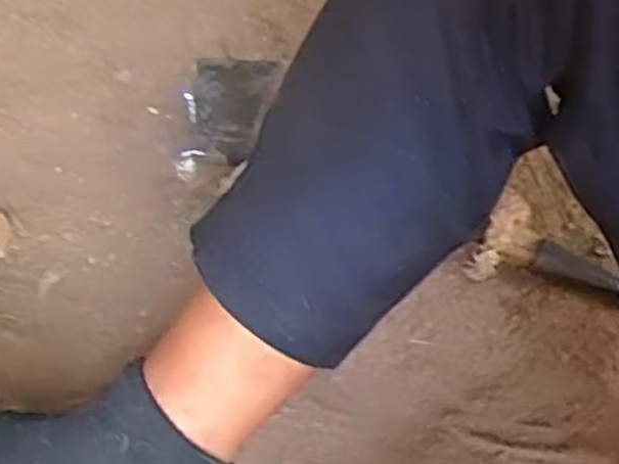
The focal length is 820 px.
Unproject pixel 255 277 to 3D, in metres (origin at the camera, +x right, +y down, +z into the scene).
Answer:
(-0.026, 0.022, 0.390)

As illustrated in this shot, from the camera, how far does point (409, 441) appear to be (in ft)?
1.780

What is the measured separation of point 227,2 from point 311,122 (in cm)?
41.2

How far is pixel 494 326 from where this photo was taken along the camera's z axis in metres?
0.595

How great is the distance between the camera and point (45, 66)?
73.7 centimetres

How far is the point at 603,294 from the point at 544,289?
0.138 ft

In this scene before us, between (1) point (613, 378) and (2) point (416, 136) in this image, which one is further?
(1) point (613, 378)

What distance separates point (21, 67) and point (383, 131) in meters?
0.474

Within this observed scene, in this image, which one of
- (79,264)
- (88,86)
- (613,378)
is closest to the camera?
(613,378)

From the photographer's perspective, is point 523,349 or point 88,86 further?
point 88,86

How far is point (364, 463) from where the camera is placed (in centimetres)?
53.3

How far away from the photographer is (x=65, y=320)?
24.59 inches

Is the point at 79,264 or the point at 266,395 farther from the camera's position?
the point at 79,264

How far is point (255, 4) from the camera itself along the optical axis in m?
0.790

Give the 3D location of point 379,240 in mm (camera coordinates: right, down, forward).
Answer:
(32, 4, 380)

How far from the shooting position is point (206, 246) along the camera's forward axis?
16.47 inches

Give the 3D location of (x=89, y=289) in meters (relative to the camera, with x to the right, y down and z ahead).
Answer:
(-0.171, 0.045, 0.640)

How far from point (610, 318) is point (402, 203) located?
0.290 m

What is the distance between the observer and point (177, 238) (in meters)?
0.667

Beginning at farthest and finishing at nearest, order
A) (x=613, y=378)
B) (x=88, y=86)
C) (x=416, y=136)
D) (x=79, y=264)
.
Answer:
1. (x=88, y=86)
2. (x=79, y=264)
3. (x=613, y=378)
4. (x=416, y=136)

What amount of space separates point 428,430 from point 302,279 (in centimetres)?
21.4

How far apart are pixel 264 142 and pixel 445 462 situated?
243 mm

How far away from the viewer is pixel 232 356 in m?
0.389
